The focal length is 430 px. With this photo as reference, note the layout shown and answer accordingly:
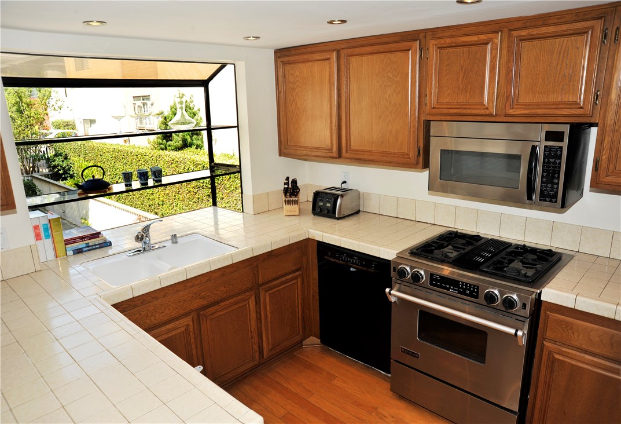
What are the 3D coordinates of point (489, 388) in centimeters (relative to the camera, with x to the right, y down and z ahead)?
(92, 90, 218)

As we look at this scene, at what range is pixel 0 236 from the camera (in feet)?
7.29

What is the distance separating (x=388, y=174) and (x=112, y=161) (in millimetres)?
2073

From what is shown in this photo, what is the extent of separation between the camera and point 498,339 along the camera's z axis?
2090mm

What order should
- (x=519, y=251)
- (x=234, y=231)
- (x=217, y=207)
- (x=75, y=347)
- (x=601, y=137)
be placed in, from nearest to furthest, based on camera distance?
(x=75, y=347), (x=601, y=137), (x=519, y=251), (x=234, y=231), (x=217, y=207)

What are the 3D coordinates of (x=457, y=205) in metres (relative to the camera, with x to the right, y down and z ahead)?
(0.98, -0.04, 2.85)

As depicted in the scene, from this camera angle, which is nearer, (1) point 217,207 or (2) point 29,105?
(2) point 29,105

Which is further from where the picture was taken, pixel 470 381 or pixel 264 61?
pixel 264 61

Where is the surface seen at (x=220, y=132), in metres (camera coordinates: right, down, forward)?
(-0.72, -0.64, 3.42)

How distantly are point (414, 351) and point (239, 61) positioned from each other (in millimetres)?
2293

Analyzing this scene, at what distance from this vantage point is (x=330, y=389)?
8.99 ft

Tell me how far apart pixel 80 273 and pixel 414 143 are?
205 centimetres

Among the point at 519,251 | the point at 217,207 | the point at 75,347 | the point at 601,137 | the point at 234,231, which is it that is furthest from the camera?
the point at 217,207

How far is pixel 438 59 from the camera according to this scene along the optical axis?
2.41 meters

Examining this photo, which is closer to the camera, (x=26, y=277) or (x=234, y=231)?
(x=26, y=277)

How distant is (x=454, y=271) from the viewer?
2.19 m

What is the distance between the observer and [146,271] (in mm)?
2668

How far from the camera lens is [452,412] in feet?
7.76

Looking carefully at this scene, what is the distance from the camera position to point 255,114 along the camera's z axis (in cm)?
327

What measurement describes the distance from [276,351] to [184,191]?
1589 mm

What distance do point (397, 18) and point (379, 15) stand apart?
0.12 meters

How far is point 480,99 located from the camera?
229 cm

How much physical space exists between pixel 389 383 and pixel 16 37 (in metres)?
2.90
